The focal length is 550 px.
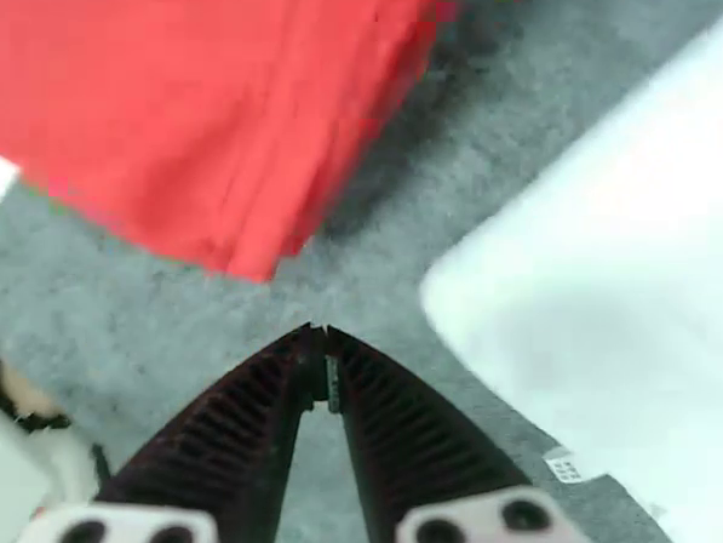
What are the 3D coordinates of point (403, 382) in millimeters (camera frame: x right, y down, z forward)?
(8, 22, 110)

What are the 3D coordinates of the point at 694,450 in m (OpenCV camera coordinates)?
(0.086, 0.046, 0.144)

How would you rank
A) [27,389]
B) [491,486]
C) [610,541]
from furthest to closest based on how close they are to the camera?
[27,389] > [610,541] > [491,486]

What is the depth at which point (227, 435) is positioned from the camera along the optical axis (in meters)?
0.10

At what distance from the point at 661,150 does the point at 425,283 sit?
0.06 meters

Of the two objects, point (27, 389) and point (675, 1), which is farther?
point (27, 389)

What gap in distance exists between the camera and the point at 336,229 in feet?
0.51

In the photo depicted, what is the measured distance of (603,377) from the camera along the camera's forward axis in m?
0.14

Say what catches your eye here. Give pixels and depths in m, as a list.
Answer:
- white shirt (625, 287): 0.122 m
- red shirt (190, 104): 0.137 m

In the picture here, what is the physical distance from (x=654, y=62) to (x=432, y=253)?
0.224 ft

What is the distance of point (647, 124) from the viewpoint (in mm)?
109

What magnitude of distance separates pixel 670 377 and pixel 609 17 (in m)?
0.08

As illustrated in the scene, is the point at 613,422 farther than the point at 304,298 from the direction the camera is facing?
No

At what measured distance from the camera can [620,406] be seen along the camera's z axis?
0.459ft

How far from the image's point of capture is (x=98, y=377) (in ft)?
0.70

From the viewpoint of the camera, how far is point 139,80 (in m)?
0.14

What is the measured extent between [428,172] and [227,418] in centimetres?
7.8

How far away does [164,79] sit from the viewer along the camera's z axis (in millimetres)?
138
